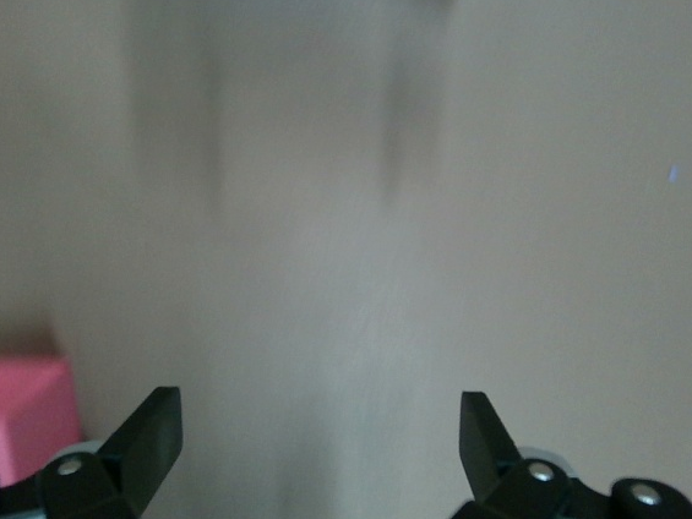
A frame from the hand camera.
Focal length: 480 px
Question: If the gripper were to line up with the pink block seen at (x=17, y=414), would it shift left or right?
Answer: Left

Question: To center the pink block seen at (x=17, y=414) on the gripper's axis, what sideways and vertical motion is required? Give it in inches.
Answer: 6.3 in to the left; 1.4 in down

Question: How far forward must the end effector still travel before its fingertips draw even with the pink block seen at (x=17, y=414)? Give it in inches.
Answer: 2.9 in

